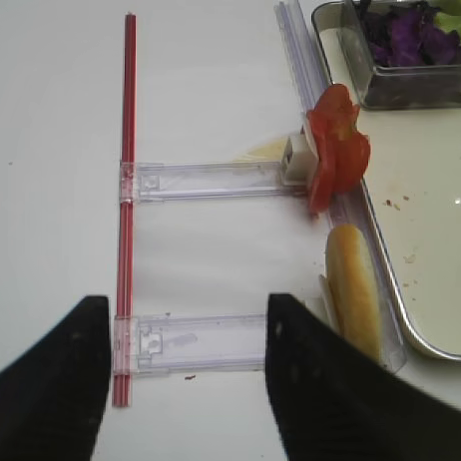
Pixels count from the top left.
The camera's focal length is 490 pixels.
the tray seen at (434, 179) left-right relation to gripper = right
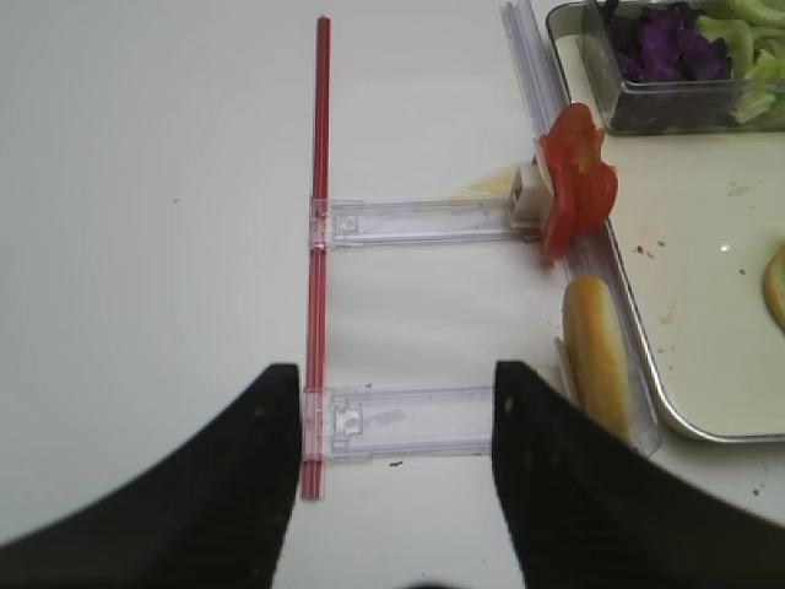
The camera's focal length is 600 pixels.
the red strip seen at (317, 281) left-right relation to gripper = left
